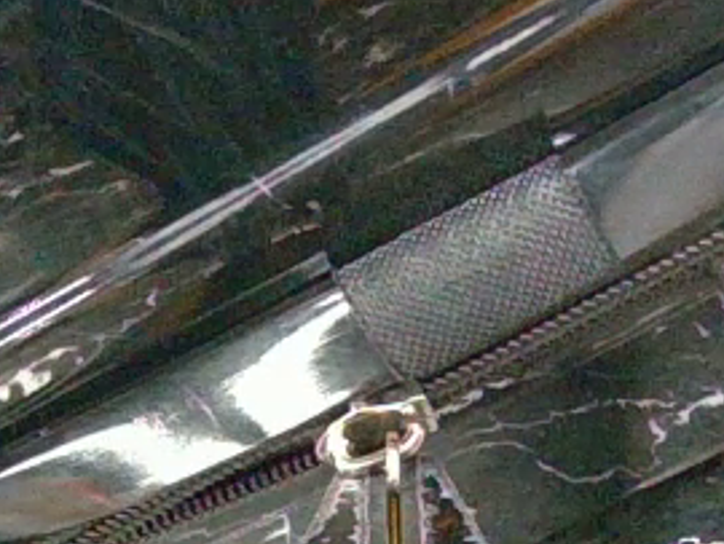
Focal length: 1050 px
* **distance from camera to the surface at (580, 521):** 239 millimeters
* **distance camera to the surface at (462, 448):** 261 millimeters
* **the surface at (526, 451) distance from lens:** 253 millimeters
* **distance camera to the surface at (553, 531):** 241 millimeters
